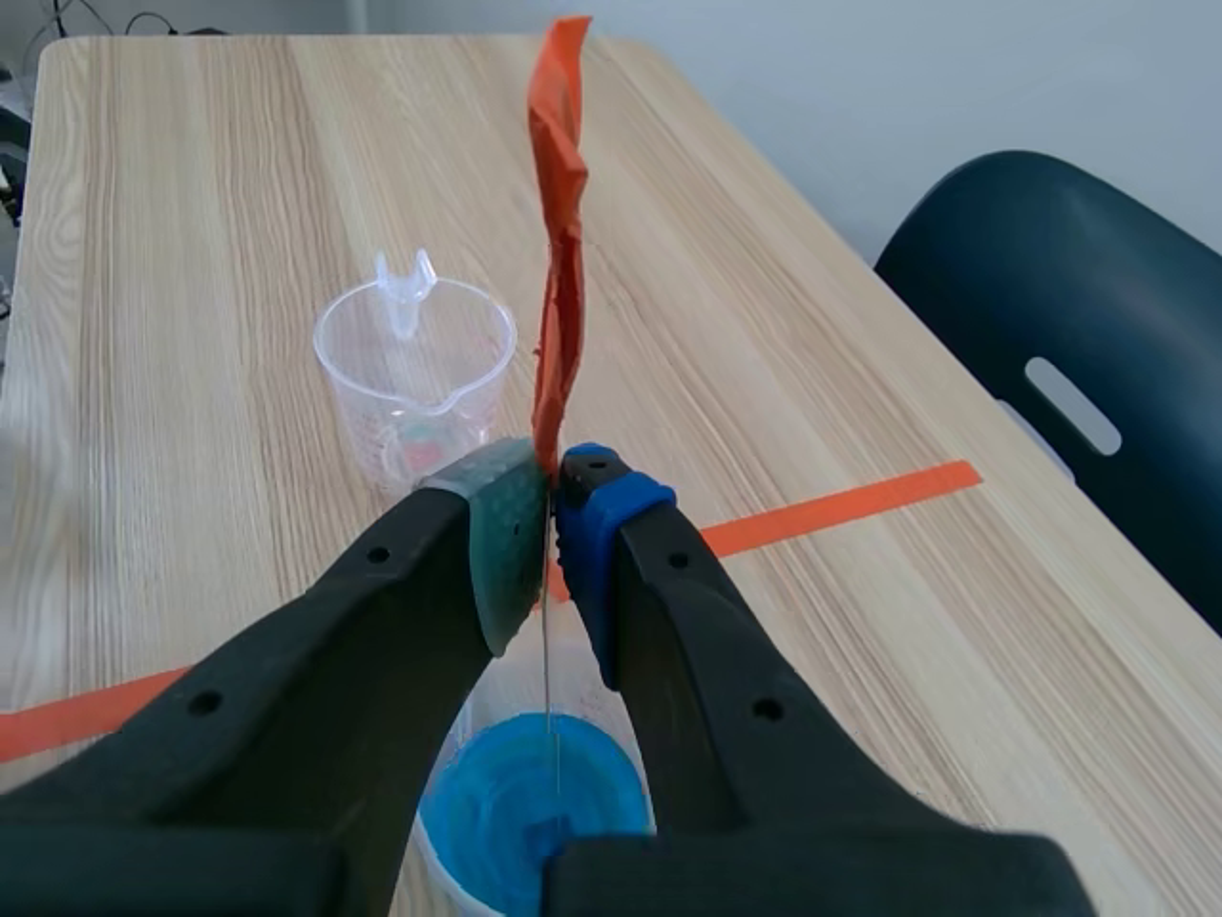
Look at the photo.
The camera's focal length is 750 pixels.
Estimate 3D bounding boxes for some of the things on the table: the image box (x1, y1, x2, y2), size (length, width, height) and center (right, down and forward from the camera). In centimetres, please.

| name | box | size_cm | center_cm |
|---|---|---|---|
| clear plastic measuring cup | [313, 250, 516, 495] | [9.5, 9.5, 8.9] | [-9.7, -3.2, 38.8] |

